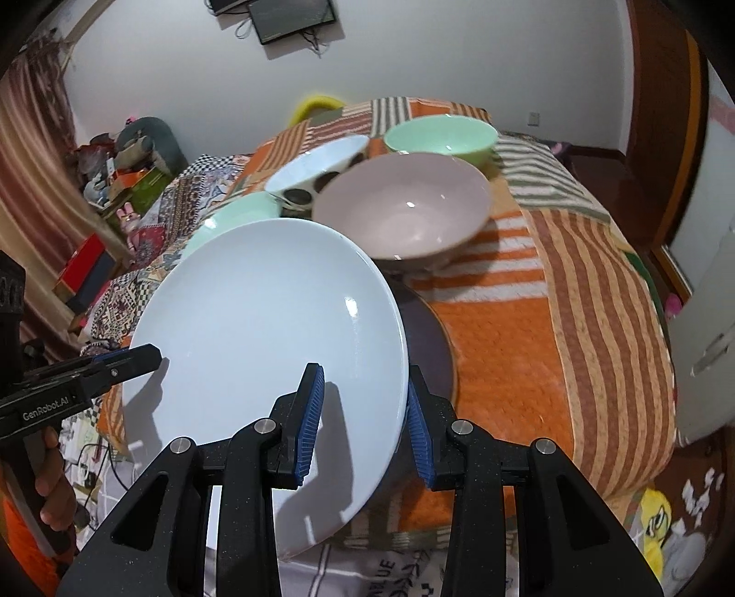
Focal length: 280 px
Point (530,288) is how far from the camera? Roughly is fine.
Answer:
The camera is 20 centimeters from point (530,288).
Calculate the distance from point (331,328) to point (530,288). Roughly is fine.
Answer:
Somewhere around 17 centimeters.
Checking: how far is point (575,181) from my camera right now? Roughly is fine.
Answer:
That's 29 centimeters.
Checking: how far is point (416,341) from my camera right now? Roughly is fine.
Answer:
Close to 19 centimeters.
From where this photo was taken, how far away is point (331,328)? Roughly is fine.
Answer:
It's 14 centimeters away.
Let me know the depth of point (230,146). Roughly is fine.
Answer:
Its depth is about 141 centimeters.
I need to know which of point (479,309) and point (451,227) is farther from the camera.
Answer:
Point (451,227), it's more distant.
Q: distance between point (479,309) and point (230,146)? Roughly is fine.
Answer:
Roughly 179 centimeters.
